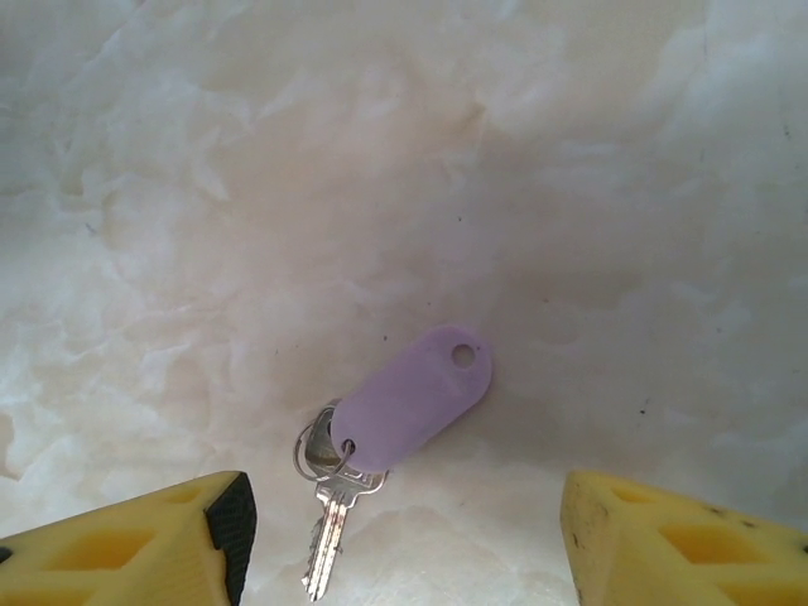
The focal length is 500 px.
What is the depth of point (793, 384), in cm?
10.1
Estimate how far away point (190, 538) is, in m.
0.070
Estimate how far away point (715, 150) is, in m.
0.111
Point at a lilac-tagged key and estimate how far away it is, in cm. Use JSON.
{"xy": [438, 378], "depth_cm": 12.9}
